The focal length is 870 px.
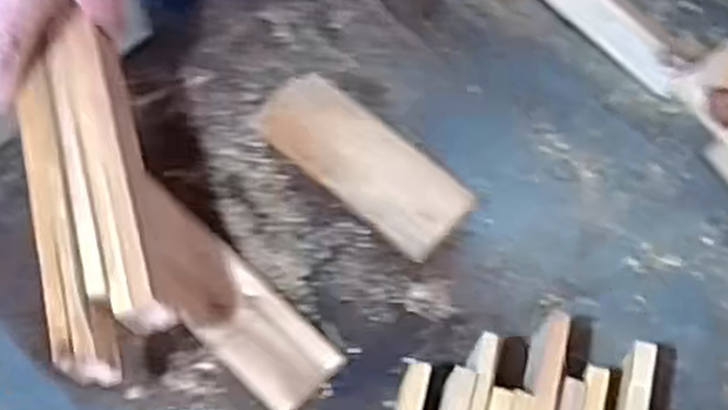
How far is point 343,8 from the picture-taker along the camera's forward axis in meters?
0.781

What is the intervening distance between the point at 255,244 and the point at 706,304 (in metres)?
0.351

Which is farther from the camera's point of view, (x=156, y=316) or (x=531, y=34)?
(x=531, y=34)

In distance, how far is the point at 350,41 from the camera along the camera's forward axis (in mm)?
774

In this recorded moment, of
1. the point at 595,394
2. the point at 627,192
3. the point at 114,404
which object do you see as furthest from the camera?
the point at 627,192

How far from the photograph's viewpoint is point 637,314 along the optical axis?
657mm

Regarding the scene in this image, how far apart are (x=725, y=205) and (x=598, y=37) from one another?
7.07 inches

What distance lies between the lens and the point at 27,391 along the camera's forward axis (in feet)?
2.097

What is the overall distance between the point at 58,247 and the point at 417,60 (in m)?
0.346

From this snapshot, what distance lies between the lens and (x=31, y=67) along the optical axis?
2.090 feet

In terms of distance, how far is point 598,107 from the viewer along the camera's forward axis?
73.6 centimetres

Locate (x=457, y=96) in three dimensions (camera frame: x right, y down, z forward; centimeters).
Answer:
(7.9, -9.2, 74.5)

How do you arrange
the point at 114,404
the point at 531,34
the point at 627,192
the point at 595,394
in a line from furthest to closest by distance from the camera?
the point at 531,34 → the point at 627,192 → the point at 114,404 → the point at 595,394

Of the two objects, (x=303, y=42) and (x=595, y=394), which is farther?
(x=303, y=42)

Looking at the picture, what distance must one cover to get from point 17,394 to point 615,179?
49.2 centimetres

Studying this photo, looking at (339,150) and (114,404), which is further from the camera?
(339,150)

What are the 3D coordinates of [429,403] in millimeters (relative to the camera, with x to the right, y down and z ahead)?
(44, 133, 578)

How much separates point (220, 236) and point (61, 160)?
14.1cm

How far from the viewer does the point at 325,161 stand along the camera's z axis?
71.6 centimetres

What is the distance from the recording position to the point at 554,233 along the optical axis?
2.248 ft

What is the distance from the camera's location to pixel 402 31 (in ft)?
2.548

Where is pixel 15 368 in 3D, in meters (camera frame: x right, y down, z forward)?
(-0.261, 0.123, 0.651)

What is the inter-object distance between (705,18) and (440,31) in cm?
23.8
